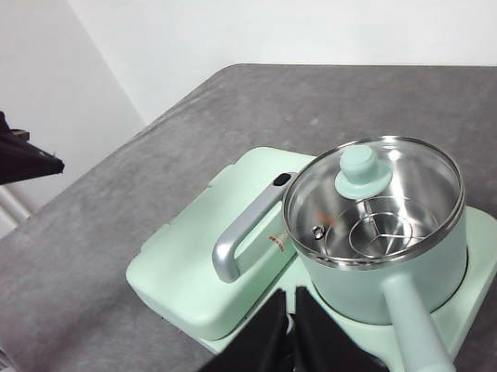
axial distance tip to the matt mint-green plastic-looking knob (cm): 22
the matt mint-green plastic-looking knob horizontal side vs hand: right
